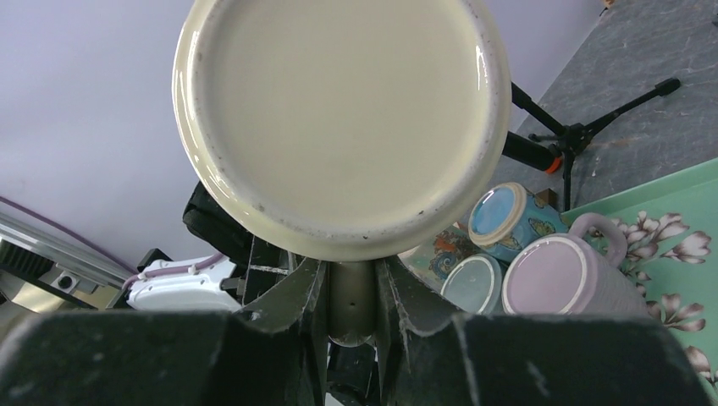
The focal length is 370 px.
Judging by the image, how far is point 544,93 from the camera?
28.95 inches

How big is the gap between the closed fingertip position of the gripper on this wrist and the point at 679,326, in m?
0.326

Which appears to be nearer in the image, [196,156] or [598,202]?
[196,156]

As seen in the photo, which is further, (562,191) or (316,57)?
(562,191)

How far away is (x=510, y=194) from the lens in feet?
1.317

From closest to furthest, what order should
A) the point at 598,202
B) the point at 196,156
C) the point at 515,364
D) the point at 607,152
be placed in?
the point at 515,364, the point at 196,156, the point at 598,202, the point at 607,152

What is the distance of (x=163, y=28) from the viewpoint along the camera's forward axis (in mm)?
618

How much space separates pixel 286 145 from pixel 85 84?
734mm

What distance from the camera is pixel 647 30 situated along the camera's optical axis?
0.525 metres

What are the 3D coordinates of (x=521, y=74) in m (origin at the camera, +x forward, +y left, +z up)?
(0.720, -0.325, 0.258)

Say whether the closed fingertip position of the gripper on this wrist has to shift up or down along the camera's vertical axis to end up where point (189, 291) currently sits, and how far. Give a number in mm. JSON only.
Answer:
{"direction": "down", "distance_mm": 78}

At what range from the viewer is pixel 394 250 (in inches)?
4.33

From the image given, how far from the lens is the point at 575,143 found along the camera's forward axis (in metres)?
0.493

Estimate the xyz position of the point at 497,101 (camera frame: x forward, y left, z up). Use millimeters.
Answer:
(110, -42, 31)

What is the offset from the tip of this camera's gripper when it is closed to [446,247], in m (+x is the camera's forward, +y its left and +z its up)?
(0.329, -0.119, -0.040)

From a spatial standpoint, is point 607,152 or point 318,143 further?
point 607,152

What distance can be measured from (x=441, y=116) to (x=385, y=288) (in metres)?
0.053

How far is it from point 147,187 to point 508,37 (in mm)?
758

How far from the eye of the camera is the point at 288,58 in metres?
0.103

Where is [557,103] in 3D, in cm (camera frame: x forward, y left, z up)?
(61.9, -34.1, 17.1)

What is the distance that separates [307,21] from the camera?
10.4cm

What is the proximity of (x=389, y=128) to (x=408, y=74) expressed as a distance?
17mm

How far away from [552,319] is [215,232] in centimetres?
29.7

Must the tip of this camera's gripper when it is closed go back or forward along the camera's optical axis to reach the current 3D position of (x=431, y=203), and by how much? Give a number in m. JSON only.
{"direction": "back", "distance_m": 0.041}

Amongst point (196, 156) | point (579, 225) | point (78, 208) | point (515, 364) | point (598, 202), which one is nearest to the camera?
point (515, 364)

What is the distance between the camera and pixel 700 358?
0.283m

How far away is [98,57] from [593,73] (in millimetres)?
827
